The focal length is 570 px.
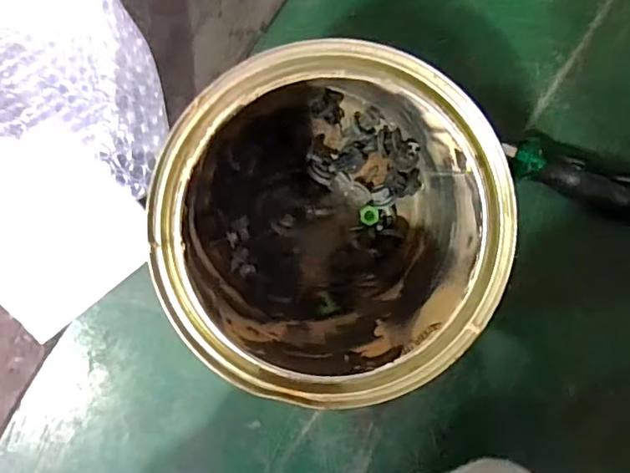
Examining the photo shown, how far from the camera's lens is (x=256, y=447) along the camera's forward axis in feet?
1.375

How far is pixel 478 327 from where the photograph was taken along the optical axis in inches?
10.12

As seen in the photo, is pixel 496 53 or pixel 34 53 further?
pixel 496 53

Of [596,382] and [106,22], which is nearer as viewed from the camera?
[106,22]

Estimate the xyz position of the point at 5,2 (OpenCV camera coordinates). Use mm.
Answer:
(-184, -138, 337)

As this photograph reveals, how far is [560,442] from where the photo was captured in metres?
0.433

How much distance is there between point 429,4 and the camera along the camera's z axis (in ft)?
1.257

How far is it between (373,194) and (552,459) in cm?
24.6

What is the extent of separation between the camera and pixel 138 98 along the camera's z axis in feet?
1.054

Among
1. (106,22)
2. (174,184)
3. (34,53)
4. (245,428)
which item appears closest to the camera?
(174,184)

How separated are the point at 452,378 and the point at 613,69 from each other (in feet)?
0.815

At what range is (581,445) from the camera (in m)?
0.435

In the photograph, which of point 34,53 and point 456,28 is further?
point 456,28

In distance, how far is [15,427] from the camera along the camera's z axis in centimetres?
39.9

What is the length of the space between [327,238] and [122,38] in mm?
178

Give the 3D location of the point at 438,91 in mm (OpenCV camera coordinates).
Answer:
(53, -62, 243)

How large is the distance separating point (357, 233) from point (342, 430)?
14.8 centimetres

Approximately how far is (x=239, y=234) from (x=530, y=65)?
0.756ft

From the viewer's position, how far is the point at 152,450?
0.417 metres

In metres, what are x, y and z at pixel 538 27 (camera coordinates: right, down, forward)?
(0.153, -0.143, 0.389)

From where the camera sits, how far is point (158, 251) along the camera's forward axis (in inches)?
9.59

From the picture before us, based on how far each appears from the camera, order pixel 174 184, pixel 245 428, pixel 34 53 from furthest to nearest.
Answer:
1. pixel 245 428
2. pixel 34 53
3. pixel 174 184

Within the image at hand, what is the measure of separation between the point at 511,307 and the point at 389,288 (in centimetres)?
10.2
